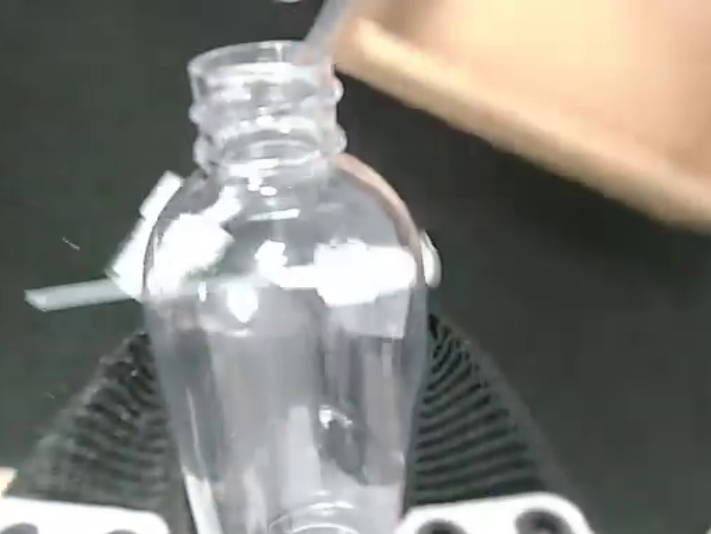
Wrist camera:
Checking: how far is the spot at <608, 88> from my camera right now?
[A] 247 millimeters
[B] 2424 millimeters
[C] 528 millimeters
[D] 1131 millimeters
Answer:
[A]
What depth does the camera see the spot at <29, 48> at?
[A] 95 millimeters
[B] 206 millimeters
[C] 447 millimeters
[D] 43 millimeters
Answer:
[B]
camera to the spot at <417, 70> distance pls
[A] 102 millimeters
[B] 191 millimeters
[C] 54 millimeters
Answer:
[B]
